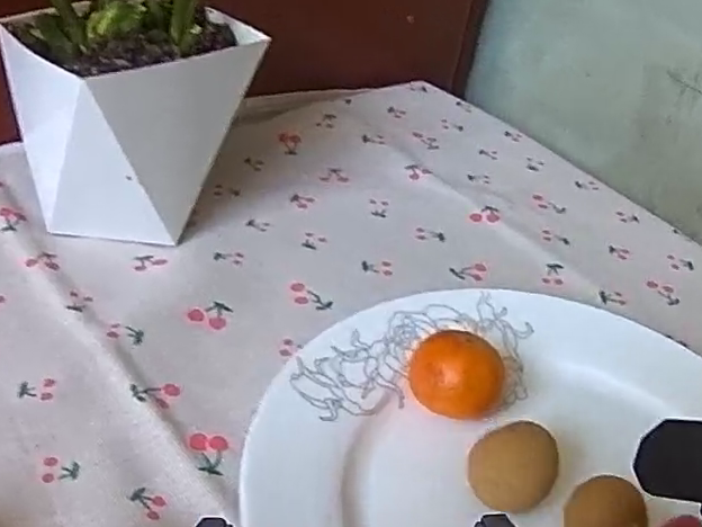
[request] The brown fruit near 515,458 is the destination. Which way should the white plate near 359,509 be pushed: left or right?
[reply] right
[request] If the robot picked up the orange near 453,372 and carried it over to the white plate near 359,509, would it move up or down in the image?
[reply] down
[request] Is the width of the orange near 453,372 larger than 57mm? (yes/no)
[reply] no
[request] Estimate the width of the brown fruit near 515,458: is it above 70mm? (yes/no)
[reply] no
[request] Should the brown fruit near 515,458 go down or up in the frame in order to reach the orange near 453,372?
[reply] up
